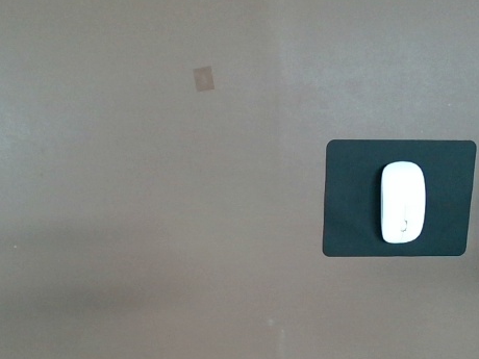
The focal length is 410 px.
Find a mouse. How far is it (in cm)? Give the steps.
Pixel: (402, 179)
Opposite edges: (403, 161), (403, 242)
Size in the image = 242 - 161 = 81 px
Actual size ≈ 11.0 cm
Depth = focal length * actual size / size in the image = 410 * 11.0 / 81 = 55.7 cm
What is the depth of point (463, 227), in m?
0.57
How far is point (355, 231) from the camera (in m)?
0.57
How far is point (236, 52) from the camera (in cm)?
52.2
